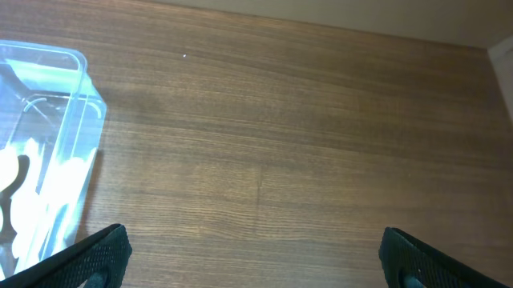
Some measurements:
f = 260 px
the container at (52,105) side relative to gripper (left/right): left
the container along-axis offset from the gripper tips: 27.8 cm
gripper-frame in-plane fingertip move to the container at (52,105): left by 28.5 cm and down by 3.0 cm
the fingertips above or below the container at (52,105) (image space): below
